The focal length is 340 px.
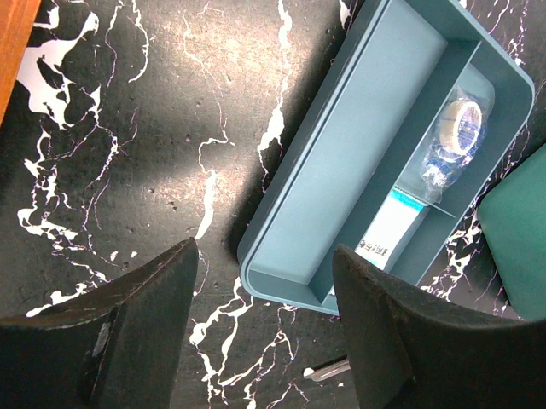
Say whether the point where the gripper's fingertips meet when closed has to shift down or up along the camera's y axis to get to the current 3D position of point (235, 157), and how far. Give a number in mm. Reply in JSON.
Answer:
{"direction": "up", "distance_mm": 50}

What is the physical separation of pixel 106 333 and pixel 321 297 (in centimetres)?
20.3

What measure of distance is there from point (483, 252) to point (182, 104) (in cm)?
32.2

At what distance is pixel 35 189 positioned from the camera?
0.590 ft

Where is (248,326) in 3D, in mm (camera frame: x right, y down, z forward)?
(-15, 97, 269)

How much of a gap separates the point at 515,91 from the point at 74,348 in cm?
30.2

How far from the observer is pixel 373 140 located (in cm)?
23.8

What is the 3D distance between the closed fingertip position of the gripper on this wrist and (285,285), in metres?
0.109

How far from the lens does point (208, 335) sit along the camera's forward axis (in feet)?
0.849

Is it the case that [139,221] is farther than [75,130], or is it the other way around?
[139,221]

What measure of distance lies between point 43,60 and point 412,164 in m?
0.239

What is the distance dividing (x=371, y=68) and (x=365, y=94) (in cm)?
1.6

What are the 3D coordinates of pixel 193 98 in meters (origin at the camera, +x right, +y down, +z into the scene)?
(-0.042, -0.061, 0.189)

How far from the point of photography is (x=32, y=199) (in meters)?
0.181

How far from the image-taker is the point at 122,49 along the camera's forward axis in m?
0.168

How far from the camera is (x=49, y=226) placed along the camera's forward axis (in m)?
0.189

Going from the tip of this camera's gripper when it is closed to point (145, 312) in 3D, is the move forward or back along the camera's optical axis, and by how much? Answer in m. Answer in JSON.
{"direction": "back", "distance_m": 0.059}

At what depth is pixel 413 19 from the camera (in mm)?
211

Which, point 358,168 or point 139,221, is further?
point 358,168

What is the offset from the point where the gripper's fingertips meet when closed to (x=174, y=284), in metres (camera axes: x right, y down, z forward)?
(-0.031, 0.008, -0.032)

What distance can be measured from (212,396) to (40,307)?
0.160 metres

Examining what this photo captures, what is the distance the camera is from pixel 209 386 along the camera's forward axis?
0.281 metres

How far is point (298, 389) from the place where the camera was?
32.2cm

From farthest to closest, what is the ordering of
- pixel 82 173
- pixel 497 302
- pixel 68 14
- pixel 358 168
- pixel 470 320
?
pixel 497 302
pixel 358 168
pixel 82 173
pixel 68 14
pixel 470 320

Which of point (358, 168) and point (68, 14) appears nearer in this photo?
point (68, 14)

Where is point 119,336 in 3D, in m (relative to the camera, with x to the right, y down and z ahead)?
(-0.033, 0.029, 0.075)

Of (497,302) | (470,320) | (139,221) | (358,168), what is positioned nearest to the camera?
(470,320)
